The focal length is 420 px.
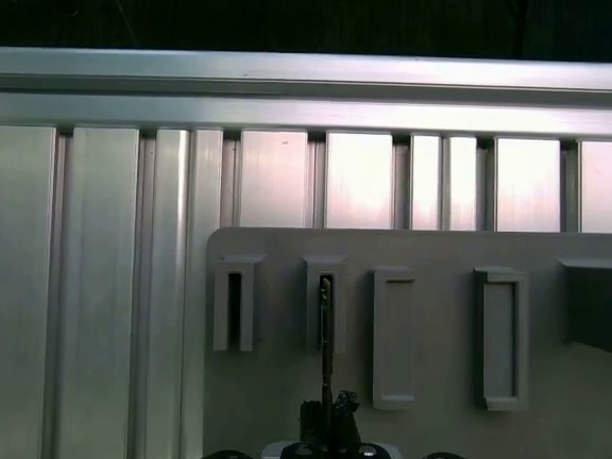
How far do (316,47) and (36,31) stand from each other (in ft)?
2.302

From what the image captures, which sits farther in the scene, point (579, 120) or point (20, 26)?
point (20, 26)

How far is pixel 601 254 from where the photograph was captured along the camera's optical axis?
19.3 cm

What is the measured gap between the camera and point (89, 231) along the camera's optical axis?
0.626 ft

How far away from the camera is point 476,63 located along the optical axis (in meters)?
0.199

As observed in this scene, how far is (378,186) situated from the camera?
0.642ft

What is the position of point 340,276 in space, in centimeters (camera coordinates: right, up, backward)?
(1.4, -2.0, -17.7)

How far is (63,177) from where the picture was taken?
0.193 meters

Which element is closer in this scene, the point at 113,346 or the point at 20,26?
the point at 113,346

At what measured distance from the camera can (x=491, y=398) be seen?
17.6cm

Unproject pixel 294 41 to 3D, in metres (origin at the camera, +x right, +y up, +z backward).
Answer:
(-0.028, 0.464, -1.047)

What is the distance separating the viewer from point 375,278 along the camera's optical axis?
178 mm

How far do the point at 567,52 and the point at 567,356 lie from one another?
114.8cm

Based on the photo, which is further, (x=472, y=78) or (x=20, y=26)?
(x=20, y=26)

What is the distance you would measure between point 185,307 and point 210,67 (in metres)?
0.112

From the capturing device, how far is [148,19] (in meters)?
1.044

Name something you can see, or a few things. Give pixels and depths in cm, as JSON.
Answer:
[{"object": "ram", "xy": [324, 316], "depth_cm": 16.0}]

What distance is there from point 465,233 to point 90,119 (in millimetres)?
180
